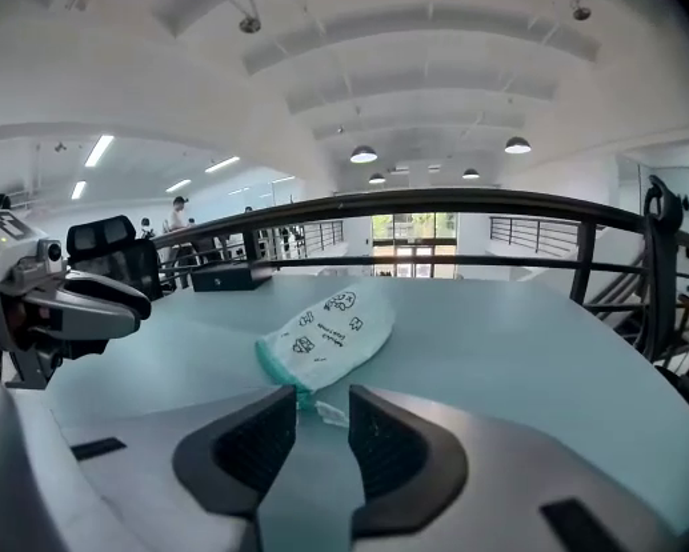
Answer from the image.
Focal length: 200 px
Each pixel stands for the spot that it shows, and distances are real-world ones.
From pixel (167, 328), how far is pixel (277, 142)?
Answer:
roughly 4570 mm
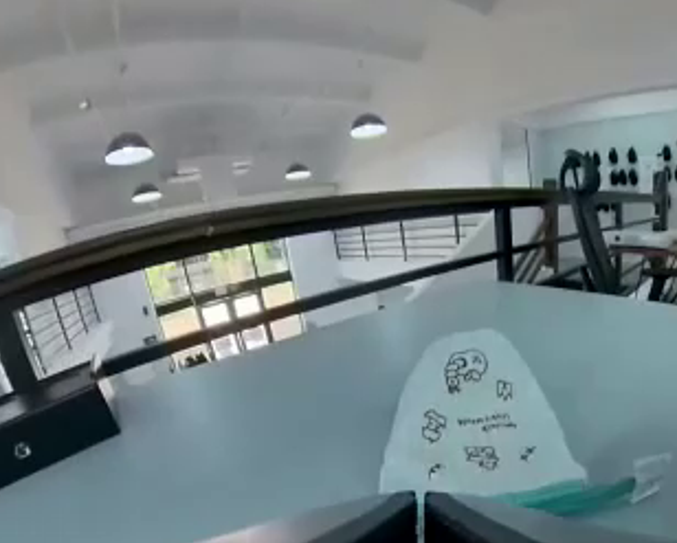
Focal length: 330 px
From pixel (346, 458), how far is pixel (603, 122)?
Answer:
roughly 6013 mm
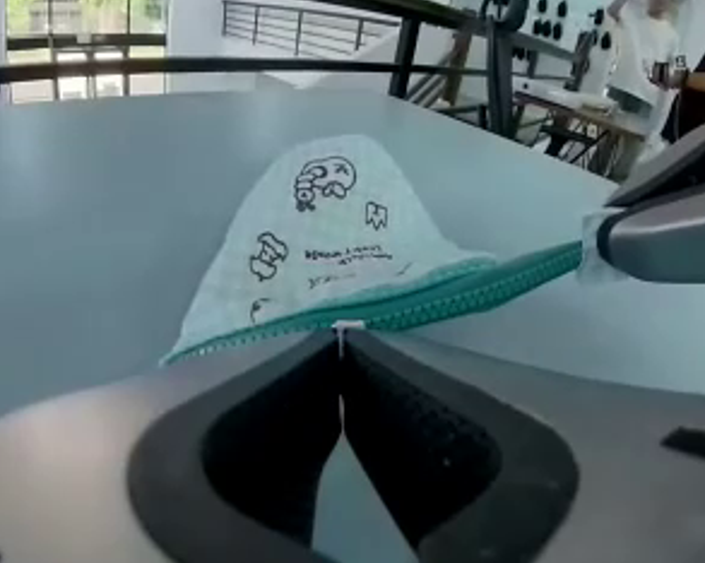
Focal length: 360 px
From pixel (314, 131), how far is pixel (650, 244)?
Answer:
roughly 456 mm
